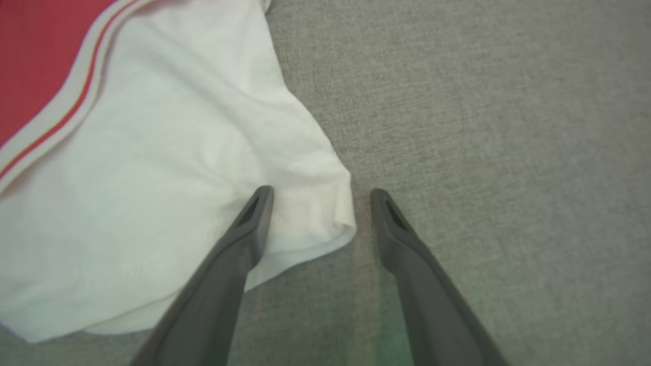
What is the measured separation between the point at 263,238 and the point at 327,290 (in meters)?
0.031

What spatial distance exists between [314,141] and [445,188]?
54 millimetres

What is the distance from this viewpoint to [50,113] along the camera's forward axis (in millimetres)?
94

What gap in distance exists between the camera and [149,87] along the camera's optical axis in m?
0.097

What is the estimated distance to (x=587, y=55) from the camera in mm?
109

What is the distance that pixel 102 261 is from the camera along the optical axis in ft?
0.290

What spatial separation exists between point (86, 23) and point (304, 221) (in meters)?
0.126

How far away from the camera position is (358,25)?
11.2cm

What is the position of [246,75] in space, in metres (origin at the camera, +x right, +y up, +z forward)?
(-0.031, 0.042, 0.098)

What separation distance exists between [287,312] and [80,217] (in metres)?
0.086

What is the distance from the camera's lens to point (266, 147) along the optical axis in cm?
9.5

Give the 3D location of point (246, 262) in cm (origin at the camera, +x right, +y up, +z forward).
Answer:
(-2.4, -2.4, 7.7)

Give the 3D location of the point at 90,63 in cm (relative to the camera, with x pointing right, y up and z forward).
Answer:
(-9.2, 4.7, 9.2)

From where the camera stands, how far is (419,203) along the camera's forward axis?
3.80 inches

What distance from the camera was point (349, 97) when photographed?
0.104 m

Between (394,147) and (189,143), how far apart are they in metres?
0.080

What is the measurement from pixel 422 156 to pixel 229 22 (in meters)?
0.096

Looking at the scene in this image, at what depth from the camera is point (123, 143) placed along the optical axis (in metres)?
0.094
